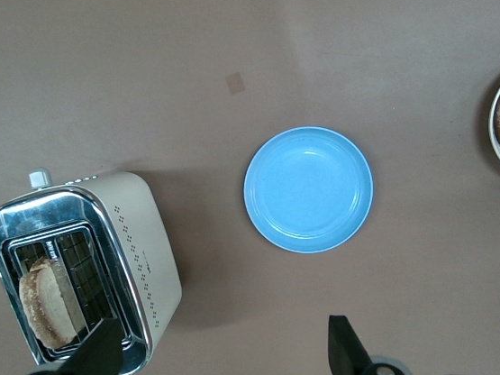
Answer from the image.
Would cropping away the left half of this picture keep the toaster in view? no
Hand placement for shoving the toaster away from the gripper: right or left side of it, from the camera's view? right
